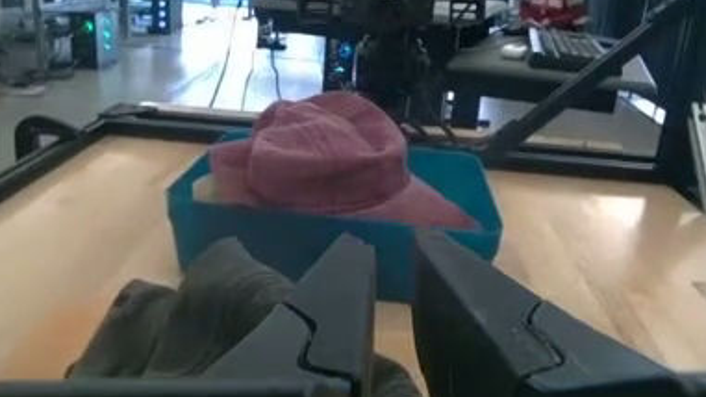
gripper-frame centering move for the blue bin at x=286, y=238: left 4.4 cm / down 16.1 cm
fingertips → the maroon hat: 31.8 cm
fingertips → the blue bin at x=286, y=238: 33.5 cm
